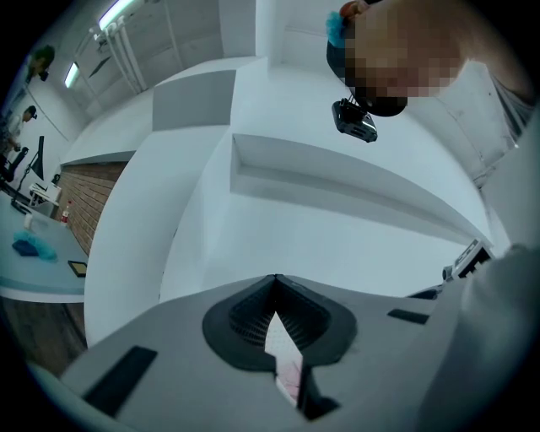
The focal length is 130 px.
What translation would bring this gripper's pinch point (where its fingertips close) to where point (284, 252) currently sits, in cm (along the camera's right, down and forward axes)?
(3.5, 7.3, 30.0)

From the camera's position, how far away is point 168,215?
0.24m

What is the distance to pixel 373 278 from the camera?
0.38 m

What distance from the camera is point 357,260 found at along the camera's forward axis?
40.9cm

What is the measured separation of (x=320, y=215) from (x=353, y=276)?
0.852ft

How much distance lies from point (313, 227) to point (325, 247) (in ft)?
0.27

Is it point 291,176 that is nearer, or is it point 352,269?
point 352,269

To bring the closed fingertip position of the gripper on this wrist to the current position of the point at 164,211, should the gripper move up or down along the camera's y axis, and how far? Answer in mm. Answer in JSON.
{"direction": "up", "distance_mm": 61}

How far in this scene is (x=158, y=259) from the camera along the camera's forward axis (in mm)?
204

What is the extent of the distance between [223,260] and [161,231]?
0.21m

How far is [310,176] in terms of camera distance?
51.6 cm

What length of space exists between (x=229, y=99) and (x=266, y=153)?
222 millimetres

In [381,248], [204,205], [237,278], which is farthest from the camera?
[381,248]

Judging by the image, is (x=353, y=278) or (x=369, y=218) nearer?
(x=353, y=278)

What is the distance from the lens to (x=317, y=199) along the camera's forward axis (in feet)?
1.59

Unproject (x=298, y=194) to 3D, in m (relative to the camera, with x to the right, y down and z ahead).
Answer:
(0.103, -0.079, 0.488)

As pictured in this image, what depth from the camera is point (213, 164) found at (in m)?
0.32

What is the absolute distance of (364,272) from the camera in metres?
0.39

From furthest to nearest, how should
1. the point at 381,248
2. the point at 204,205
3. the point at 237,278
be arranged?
the point at 381,248 > the point at 237,278 > the point at 204,205

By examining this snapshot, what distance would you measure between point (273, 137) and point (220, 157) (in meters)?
0.18

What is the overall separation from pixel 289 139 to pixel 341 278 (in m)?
0.50

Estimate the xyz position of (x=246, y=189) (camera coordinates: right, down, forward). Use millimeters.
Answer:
(-97, -98, 484)

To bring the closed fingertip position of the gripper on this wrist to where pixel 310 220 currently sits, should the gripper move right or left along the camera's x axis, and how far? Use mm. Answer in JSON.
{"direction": "right", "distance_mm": 135}

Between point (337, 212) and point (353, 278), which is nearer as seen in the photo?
point (353, 278)

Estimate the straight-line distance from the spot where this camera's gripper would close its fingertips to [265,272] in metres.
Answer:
0.31

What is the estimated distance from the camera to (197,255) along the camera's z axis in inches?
12.29

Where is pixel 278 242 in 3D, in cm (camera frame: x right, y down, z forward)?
(2.4, 9.4, 42.1)
